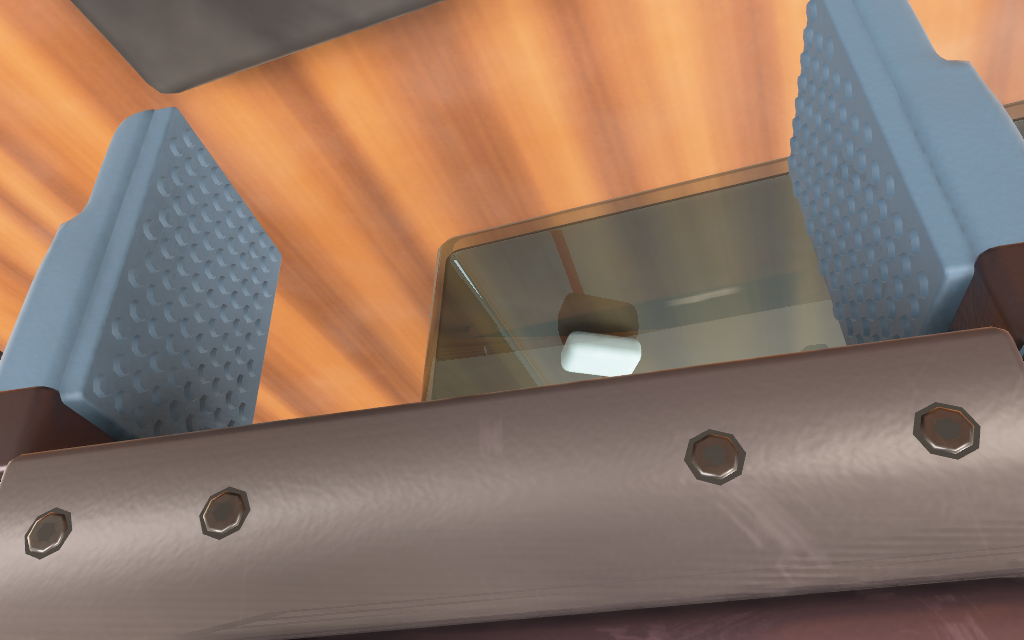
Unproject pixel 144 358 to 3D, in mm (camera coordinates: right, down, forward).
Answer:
(-49, 5, 103)

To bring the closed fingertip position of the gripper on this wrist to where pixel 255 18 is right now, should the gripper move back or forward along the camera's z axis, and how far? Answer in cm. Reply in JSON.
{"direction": "forward", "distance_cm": 9.9}

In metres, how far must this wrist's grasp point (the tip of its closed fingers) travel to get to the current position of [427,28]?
0.144

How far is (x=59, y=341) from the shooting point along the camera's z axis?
0.309 ft

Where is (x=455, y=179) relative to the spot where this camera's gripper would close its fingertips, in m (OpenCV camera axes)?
(-0.021, -0.026, 0.181)

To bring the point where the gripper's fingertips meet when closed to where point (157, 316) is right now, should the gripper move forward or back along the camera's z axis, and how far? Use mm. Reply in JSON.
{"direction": "back", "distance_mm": 21}

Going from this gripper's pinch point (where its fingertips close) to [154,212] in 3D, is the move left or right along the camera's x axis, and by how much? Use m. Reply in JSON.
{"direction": "left", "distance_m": 0.049}

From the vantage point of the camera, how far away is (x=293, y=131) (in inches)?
11.47

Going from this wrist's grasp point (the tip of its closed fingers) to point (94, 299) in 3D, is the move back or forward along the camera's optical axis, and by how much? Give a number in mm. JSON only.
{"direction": "back", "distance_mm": 29}

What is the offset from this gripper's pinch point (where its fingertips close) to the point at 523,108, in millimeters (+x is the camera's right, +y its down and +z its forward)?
(6, -47, 151)

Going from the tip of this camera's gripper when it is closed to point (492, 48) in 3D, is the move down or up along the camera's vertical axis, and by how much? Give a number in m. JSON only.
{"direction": "up", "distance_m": 0.061}

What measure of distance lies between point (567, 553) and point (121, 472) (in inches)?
1.73

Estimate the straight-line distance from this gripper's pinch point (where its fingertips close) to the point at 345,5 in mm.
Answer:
122

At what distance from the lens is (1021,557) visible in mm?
54

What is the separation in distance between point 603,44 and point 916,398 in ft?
0.713

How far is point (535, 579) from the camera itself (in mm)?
60

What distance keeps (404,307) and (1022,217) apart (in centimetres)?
32.3

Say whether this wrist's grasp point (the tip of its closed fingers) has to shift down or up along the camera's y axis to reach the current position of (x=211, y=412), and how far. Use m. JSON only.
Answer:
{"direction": "down", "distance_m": 0.044}

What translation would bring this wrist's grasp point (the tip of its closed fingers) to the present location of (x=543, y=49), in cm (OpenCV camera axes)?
(1.2, -6.1, 13.0)

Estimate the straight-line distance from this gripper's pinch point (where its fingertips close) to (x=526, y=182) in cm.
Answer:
18.3
